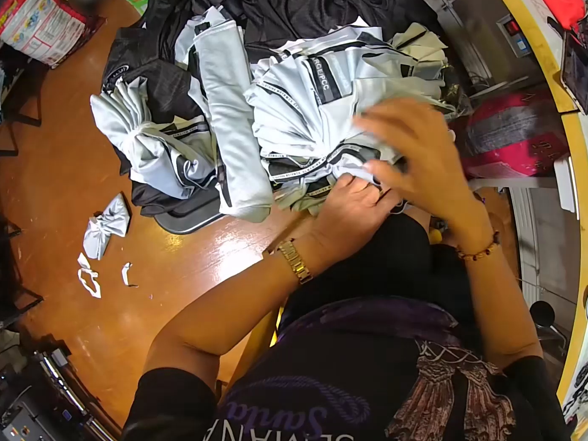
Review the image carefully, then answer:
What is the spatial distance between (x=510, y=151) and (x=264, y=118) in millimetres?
613

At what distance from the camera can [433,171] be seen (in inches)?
8.48

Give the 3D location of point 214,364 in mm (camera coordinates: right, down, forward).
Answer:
(-97, 165, 258)

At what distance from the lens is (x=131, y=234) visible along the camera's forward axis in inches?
34.67

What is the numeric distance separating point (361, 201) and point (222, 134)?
0.823 ft

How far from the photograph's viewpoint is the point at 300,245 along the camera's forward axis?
1.023 ft

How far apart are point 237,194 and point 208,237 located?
57.2 cm

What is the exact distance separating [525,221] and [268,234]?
1.008m

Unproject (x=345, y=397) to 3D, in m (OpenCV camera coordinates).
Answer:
(0.036, 0.135, 0.162)

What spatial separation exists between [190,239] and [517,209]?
1.282m

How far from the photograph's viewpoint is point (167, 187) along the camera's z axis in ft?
1.230

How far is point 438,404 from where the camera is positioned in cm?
13.6

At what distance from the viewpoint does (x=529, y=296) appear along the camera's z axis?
749 mm

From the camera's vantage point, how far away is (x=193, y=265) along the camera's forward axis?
2.988ft

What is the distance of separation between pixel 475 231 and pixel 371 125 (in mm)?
151

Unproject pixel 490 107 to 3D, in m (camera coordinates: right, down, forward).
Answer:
(0.523, -0.323, 0.505)

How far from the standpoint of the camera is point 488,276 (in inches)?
8.38

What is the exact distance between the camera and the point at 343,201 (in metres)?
0.305
